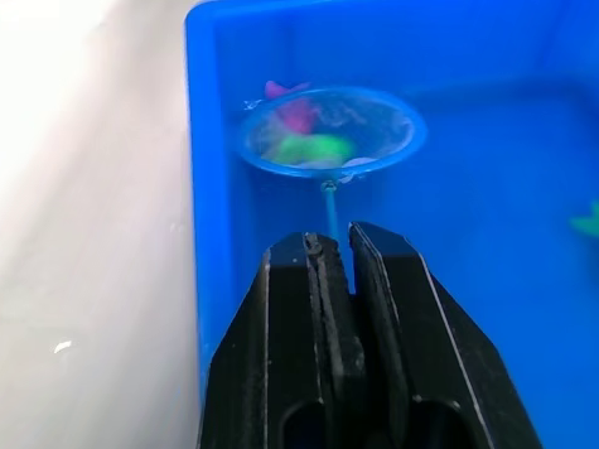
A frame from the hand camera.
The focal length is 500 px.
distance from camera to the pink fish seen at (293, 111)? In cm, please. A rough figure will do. In camera coordinates, the pink fish seen at (293, 111) has a depth of 20 cm.
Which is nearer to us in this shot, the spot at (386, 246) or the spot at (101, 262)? Of the spot at (386, 246) and the spot at (101, 262), the one in front from the camera's view is the spot at (386, 246).
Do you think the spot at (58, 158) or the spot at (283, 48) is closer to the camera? Of the spot at (58, 158) and the spot at (283, 48), the shallower in depth is the spot at (283, 48).
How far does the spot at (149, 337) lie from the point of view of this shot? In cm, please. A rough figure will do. Relative to the camera, the spot at (149, 337) sits at a depth of 21 cm.
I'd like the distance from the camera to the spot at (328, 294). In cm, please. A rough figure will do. The depth of the spot at (328, 294) is 7 cm.
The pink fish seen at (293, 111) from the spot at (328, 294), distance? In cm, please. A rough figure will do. Straight-line distance, the pink fish seen at (293, 111) to the spot at (328, 294): 14 cm.
